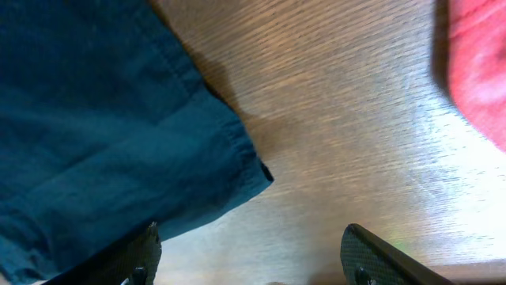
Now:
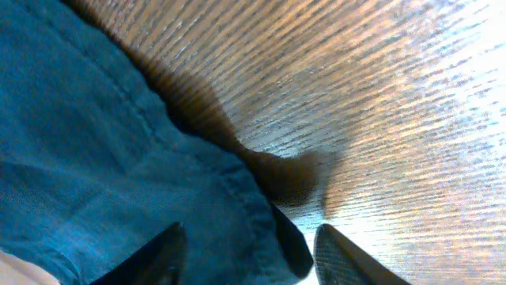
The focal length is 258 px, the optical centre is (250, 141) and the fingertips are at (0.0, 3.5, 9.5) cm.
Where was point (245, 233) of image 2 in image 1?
[234, 163]
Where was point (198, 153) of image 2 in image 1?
[214, 110]
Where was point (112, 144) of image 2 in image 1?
[151, 103]
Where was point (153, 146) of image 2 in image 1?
[187, 104]
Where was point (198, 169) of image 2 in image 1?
[209, 123]
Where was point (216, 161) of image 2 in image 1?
[223, 117]
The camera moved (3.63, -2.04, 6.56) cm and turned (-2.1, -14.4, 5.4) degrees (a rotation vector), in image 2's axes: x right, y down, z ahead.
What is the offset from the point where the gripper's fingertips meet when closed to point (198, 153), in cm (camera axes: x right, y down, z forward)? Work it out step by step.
Match in image 1: (214, 110)
Lens distortion: small
Corrected for the turn = (214, 110) rotated by (2.1, 14.4, -5.4) degrees = (276, 101)
Shift in x = 276 - 198 = 78 px
Pixels from centre = 276 - 250 = 26 px
Depth = (focal length * move right - pixels from centre * move ahead) / shift = (258 * 3.63 - 26 * 6.56) / 78 = (936.54 - 170.56) / 78 = 765.98 / 78 = 9.8 cm
Right of the camera = (x - centre x) * depth / focal length = (198 - 250) * 9.8 / 258 = -2.0 cm
Down from the camera = (y - centre y) * depth / focal length = (153 - 141) * 9.8 / 258 = 0.5 cm
Offset = (right, down, depth) - fingertips = (-2.0, 0.5, 9.8) - (0.0, 3.5, 9.5) = (-2.0, -3.0, 0.3) cm
Between the fingers? no
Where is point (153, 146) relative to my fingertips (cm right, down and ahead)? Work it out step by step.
Match in image 1: (187, 104)
Lens distortion: small
Corrected for the turn = (187, 104) rotated by (2.1, 14.4, -5.4) degrees = (249, 98)
Shift in x = 249 - 153 = 96 px
Pixels from centre = 249 - 250 = -1 px
Depth = (focal length * move right - pixels from centre * move ahead) / shift = (258 * 3.63 - (-1) * 6.56) / 96 = (936.54 - (-6.56)) / 96 = 943.1 / 96 = 9.8 cm
Right of the camera = (x - centre x) * depth / focal length = (153 - 250) * 9.8 / 258 = -3.7 cm
Down from the camera = (y - centre y) * depth / focal length = (146 - 141) * 9.8 / 258 = 0.2 cm
Offset = (right, down, depth) - fingertips = (-3.7, 0.2, 9.8) - (0.0, 3.5, 9.5) = (-3.7, -3.3, 0.3) cm
Between the fingers? no
